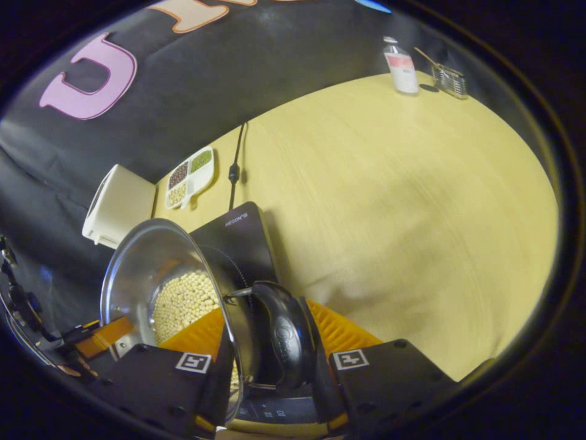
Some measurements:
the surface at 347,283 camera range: 0.21 m
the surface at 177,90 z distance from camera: 0.28 m
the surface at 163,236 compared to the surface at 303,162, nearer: The surface at 163,236
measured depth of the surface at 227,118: 0.41 m
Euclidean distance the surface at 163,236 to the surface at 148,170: 0.39 m
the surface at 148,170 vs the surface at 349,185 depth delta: 0.17 m
